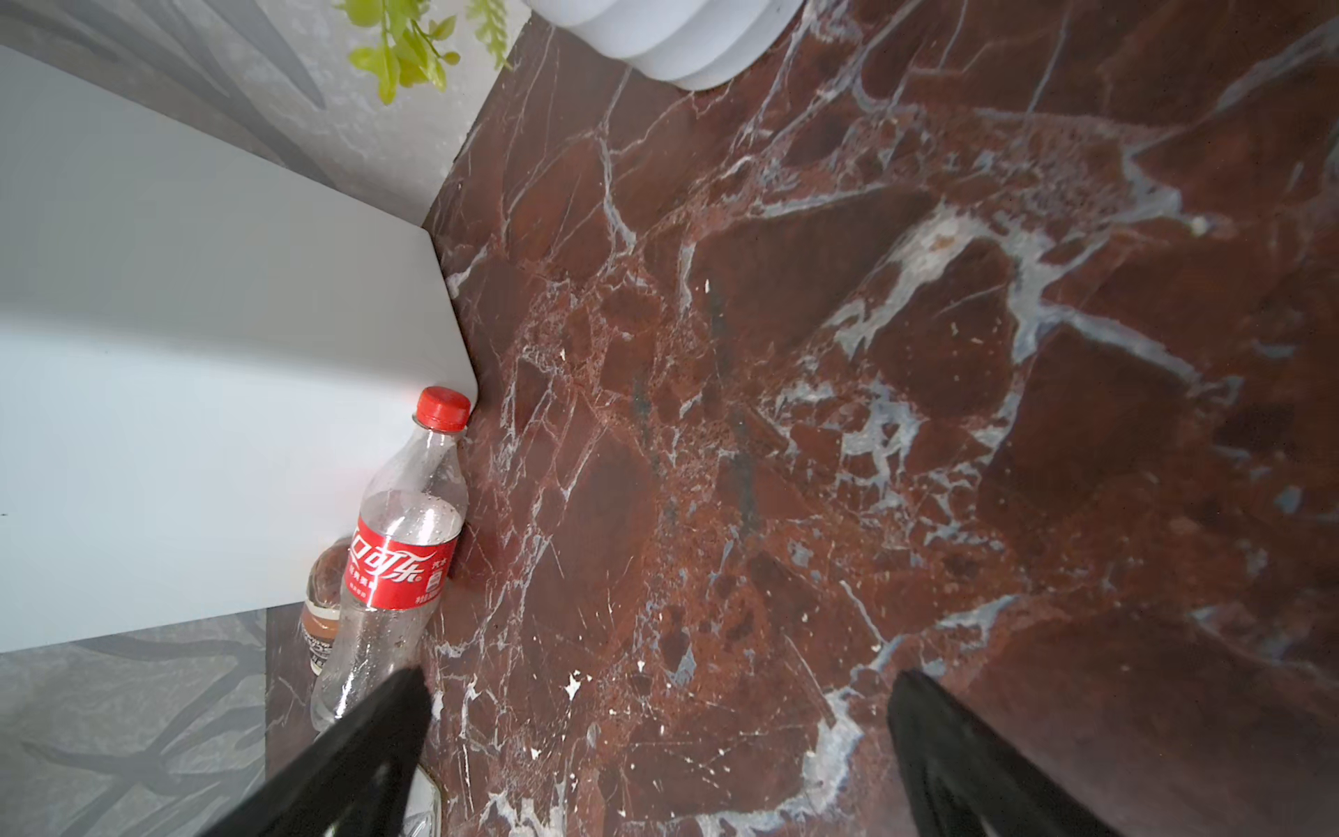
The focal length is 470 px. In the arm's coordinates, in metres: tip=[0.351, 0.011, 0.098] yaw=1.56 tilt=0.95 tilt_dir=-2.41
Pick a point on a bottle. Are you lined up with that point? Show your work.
Bottle: at (411, 515)
Where the gripper would land if it went straight down: (828, 618)
Gap right in the image ~ -0.238 m
Gap up in the image ~ 0.031 m
Image right, in the arm's axes = (cos(yaw), sin(yaw)) = (cos(1.56), sin(1.56)) = (0.011, 1.000)
Image up, in the arm's axes = (-sin(yaw), cos(yaw)) = (-1.000, 0.011)
Move = gap right * image right + gap up * image up = -0.238 * (0.011, 1.000) + 0.031 * (-1.000, 0.011) = (-0.034, -0.238) m
Goal = tip + move = (0.351, 0.011) + (-0.034, -0.238) = (0.317, -0.227) m
Length of the move = sqrt((-0.034)**2 + (-0.238)**2) = 0.240 m
Lined up (within 0.02 m)? 0.240 >= 0.02, so no
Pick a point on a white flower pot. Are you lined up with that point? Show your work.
White flower pot: at (690, 42)
Where the gripper would land if it went straight down: (828, 618)
Gap right in the image ~ -0.023 m
Gap up in the image ~ 0.199 m
Image right, in the arm's axes = (cos(yaw), sin(yaw)) = (cos(1.56), sin(1.56)) = (0.011, 1.000)
Image up, in the arm's axes = (-sin(yaw), cos(yaw)) = (-1.000, 0.011)
Move = gap right * image right + gap up * image up = -0.023 * (0.011, 1.000) + 0.199 * (-1.000, 0.011) = (-0.199, -0.021) m
Goal = tip + move = (0.351, 0.011) + (-0.199, -0.021) = (0.152, -0.010) m
Length of the move = sqrt((-0.199)**2 + (-0.021)**2) = 0.200 m
Lined up (within 0.02 m)? 0.200 >= 0.02, so no
